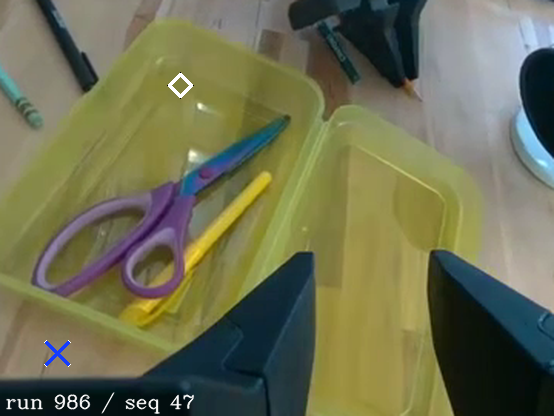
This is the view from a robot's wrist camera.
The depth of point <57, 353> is 27.7 centimetres.
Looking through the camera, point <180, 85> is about 38.2 centimetres away.
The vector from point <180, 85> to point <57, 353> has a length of 20.4 centimetres.
